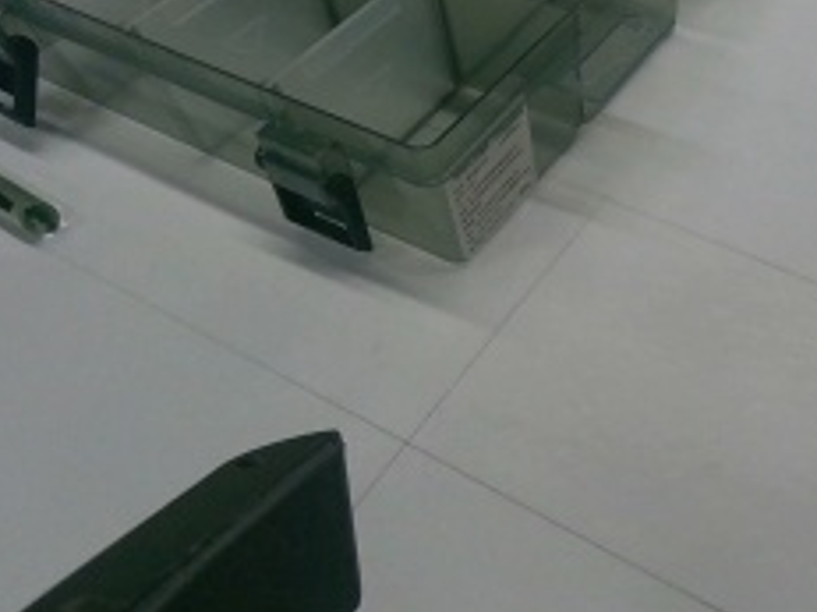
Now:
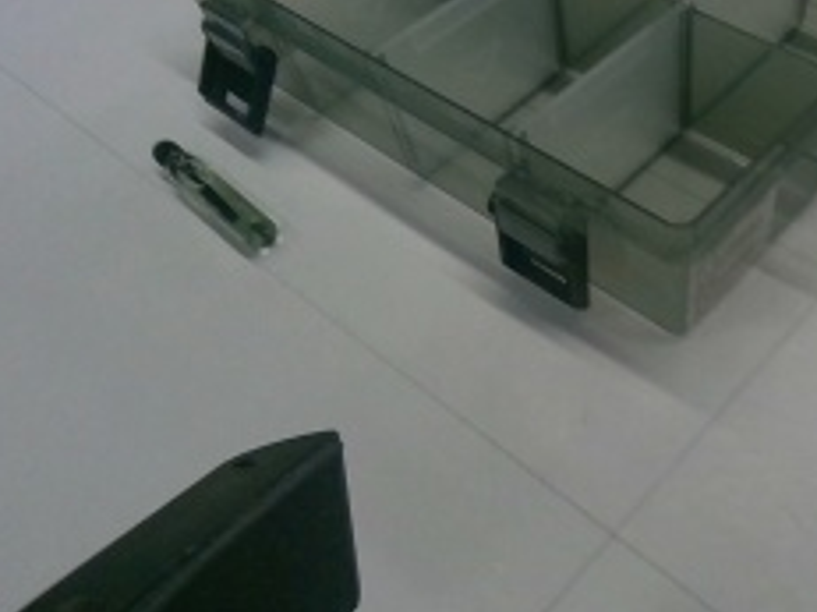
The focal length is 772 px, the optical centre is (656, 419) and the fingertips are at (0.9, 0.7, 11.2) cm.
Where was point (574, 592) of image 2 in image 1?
[372, 497]
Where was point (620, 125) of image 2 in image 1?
[385, 80]
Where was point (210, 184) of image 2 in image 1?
out of view
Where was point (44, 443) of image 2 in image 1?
out of view
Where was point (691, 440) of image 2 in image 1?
[475, 353]
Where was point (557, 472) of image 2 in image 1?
[350, 396]
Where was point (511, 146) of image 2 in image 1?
[265, 99]
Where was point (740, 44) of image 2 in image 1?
[499, 6]
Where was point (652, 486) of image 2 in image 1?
[441, 397]
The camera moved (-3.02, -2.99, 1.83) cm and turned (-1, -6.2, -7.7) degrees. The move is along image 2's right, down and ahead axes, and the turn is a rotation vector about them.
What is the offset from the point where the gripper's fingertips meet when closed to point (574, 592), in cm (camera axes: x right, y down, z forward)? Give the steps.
In image 1: (372, 497)
Lens distortion: small
Without the rotation = (372, 497) rotated by (1, 6.2, 7.7) degrees = (457, 449)
Parallax in y = 449 − 592 = -143 px
Pixels from centre = 449 − 419 = 30 px
Depth = (focal length × move down − pixels from centre × move ahead) / parallax = (772 × (-2.99) − 30 × 1.83) / (-143) = (-2308.28 − 54.9) / (-143) = -2363.18 / (-143) = 16.5 cm
Right of the camera = (x − centre x) × depth / focal length = (574 − 656) × 16.5 / 772 = -1.8 cm
Down from the camera = (y − centre y) × depth / focal length = (592 − 419) × 16.5 / 772 = 3.7 cm
From the fingertips = (right, down, depth) − fingertips = (-1.8, 3.7, 16.5) − (0.9, 0.7, 11.2) = (-2.7, 3.0, 5.3) cm
Between the fingers? no
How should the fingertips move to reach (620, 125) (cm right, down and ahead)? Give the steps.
In image 1: (385, 80)
Lens distortion: small
Without the rotation = (385, 80) rotated by (1, 6.2, 7.7) degrees = (521, 46)
Parallax in x = 521 − 620 = -99 px
Pixels from centre = 521 − 656 = -135 px
Depth = (focal length × move right − pixels from centre × move ahead) / parallax = (772 × (-3.02) − (-135) × 1.83) / (-99) = (-2331.44 − (-247.05)) / (-99) = -2084.39 / (-99) = 21.1 cm
Right of the camera = (x − centre x) × depth / focal length = (620 − 656) × 21.1 / 772 = -1.0 cm
Down from the camera = (y − centre y) × depth / focal length = (125 − 419) × 21.1 / 772 = -8.0 cm
From the fingertips = (right, down, depth) − fingertips = (-1.0, -8.0, 21.1) − (0.9, 0.7, 11.2) = (-1.9, -8.7, 9.9) cm
Between the fingers? no
